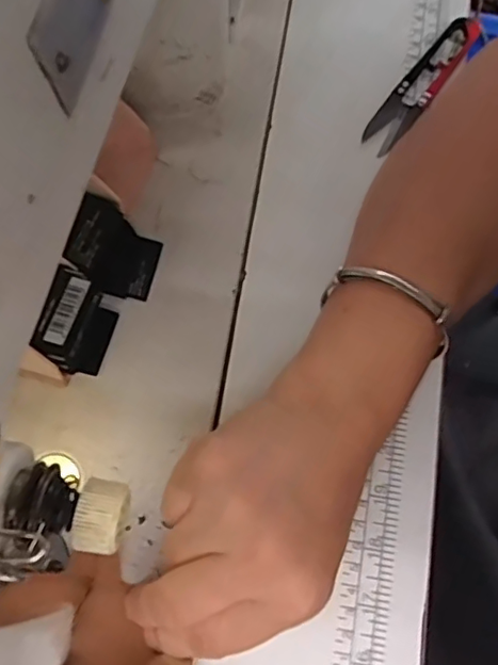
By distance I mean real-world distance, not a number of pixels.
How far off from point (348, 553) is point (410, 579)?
0.032 meters

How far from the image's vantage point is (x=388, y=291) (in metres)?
0.271

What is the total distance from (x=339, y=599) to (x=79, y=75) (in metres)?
0.242

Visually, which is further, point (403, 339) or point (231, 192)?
point (231, 192)

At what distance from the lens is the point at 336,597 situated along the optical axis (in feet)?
0.918

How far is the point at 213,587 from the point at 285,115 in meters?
0.267

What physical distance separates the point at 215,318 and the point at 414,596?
169 millimetres

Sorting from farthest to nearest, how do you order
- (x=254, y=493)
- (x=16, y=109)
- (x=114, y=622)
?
(x=114, y=622) > (x=254, y=493) > (x=16, y=109)

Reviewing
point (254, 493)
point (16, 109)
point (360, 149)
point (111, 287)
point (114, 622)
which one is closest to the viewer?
point (16, 109)

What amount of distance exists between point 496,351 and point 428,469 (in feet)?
2.496

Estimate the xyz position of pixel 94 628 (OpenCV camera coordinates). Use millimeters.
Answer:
(-70, 133, 266)

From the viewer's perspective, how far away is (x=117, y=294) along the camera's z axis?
0.322m

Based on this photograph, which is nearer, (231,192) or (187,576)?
(187,576)

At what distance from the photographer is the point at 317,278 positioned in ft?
1.084

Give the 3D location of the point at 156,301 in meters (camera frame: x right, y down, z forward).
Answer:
(-0.049, -0.017, 0.325)

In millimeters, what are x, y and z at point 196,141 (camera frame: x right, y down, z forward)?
(-30, -109, 356)

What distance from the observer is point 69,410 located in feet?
0.994

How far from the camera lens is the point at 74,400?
0.998ft

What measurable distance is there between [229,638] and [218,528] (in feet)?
0.150

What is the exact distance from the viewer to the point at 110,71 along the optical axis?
6.52 inches

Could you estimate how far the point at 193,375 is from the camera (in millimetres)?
313

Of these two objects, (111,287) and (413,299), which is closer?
(413,299)

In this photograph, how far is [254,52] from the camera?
386mm
